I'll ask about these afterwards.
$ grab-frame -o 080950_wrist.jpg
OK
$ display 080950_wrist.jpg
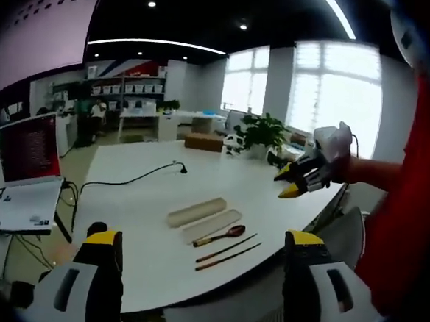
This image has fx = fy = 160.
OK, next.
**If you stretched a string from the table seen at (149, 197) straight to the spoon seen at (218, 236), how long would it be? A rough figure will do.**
~32 cm

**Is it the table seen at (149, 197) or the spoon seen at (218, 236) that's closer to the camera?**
The spoon

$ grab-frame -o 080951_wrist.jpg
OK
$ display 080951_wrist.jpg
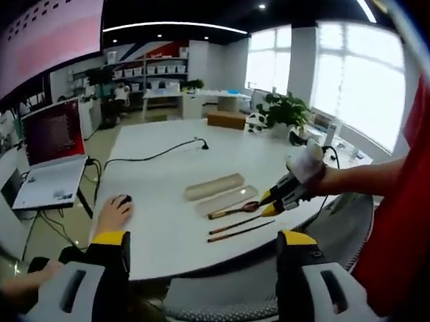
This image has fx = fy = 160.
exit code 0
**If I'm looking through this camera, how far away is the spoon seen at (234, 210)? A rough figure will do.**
~49 cm

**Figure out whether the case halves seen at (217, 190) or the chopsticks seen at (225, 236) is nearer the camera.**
The chopsticks

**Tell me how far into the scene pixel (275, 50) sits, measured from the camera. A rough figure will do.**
~303 cm

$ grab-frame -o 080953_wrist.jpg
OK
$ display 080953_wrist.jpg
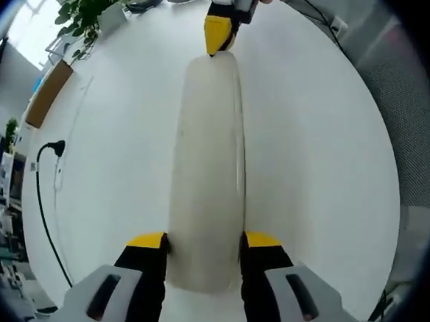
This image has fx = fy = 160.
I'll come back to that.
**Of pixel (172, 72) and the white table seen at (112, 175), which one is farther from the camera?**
Pixel (172, 72)

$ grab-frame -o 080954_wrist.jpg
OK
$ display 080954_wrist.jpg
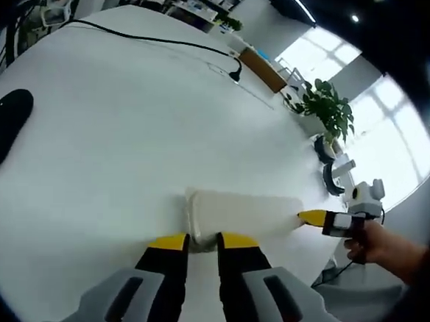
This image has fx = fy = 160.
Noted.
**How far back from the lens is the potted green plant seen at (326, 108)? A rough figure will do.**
~70 cm

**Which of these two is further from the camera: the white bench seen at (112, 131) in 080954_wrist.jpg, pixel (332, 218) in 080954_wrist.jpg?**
Pixel (332, 218) in 080954_wrist.jpg

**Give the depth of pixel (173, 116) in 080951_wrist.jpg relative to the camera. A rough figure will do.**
~370 cm

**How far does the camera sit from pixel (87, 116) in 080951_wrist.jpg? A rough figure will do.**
~262 cm

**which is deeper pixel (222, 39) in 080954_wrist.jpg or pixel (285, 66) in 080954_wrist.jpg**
Pixel (285, 66) in 080954_wrist.jpg

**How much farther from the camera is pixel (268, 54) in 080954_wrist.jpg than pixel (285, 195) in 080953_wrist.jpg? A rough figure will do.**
369 cm

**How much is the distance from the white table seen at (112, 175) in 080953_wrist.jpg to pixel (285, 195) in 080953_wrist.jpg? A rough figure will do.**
~20 cm

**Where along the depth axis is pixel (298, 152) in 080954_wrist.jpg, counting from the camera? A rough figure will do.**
~49 cm

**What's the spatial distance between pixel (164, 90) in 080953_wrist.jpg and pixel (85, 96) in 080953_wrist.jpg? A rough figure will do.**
~25 cm

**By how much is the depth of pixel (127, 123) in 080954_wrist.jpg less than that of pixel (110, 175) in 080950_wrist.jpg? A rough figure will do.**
51 cm

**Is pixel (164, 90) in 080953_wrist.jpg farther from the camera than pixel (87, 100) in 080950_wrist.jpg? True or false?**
False

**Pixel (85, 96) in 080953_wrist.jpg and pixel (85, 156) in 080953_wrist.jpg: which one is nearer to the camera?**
Pixel (85, 156) in 080953_wrist.jpg

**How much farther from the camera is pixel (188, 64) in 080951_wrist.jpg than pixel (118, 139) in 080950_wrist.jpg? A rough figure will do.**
199 cm

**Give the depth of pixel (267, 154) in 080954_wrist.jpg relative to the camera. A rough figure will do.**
~32 cm

